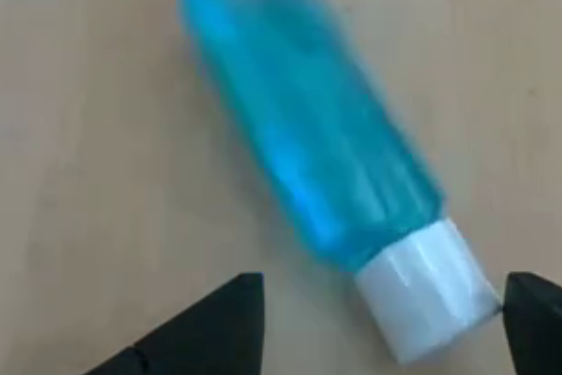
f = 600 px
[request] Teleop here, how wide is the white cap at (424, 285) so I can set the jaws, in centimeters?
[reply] 2.1
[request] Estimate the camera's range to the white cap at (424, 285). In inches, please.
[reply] 4.2
